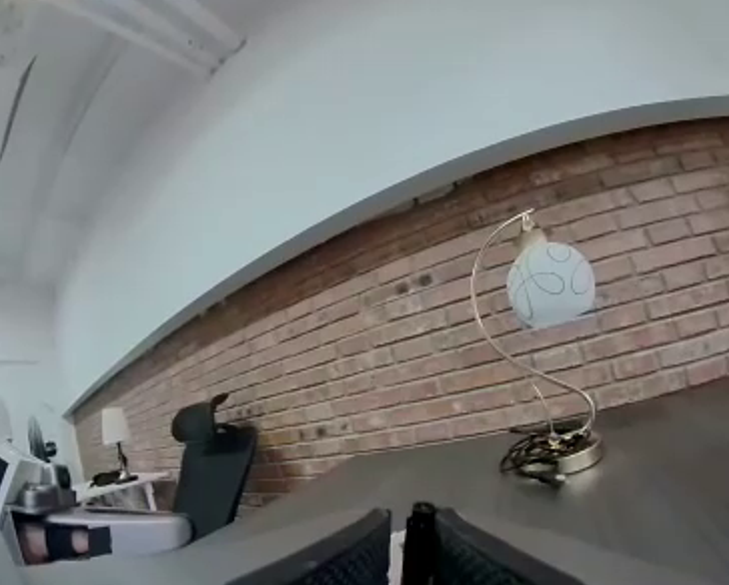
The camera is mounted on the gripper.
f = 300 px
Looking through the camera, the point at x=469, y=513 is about 289 millimeters away.
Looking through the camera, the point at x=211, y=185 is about 1255 millimeters away.
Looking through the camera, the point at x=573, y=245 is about 652 millimeters away.
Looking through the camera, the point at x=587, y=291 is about 354 millimeters away.
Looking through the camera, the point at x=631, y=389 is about 506 millimeters away.
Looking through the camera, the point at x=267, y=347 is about 1100 millimeters away.
